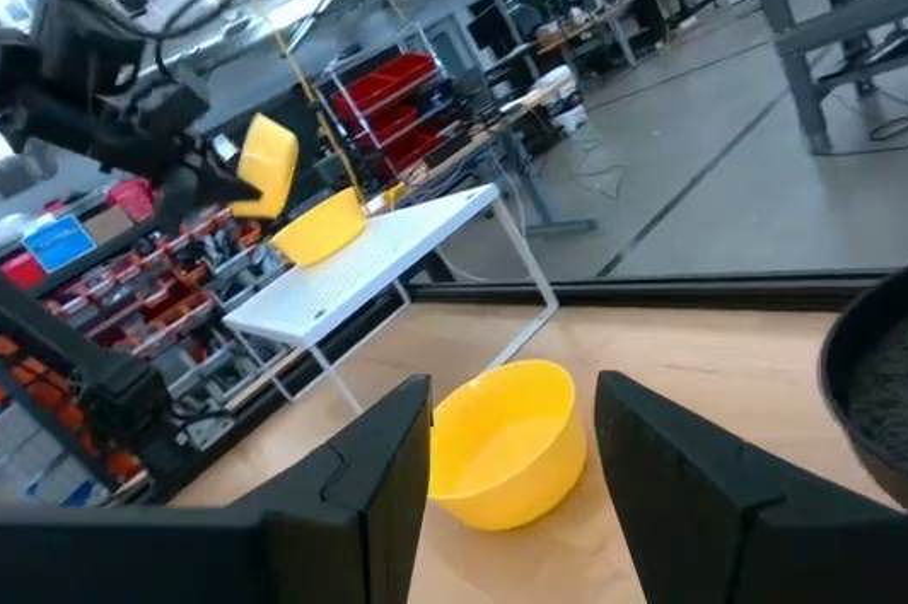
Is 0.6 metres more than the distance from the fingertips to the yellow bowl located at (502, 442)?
Yep.
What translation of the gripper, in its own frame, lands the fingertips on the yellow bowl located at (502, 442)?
Right by 0.022 metres, down by 0.174 metres, forward by 0.233 metres.
